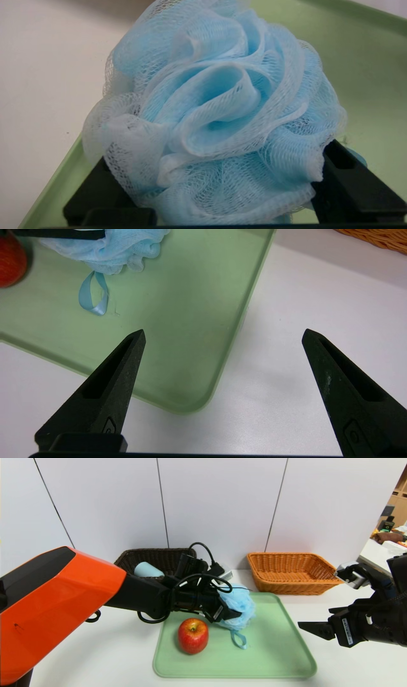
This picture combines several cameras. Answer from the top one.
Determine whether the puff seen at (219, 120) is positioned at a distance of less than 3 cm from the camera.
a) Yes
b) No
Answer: b) No
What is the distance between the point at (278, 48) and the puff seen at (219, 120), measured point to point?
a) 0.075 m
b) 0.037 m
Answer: b) 0.037 m
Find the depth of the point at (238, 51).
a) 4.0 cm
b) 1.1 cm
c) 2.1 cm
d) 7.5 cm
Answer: d) 7.5 cm
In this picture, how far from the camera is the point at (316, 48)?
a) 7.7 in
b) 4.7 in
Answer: a) 7.7 in
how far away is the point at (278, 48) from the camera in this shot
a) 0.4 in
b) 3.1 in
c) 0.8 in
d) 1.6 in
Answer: b) 3.1 in
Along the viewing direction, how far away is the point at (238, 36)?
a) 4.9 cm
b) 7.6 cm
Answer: b) 7.6 cm
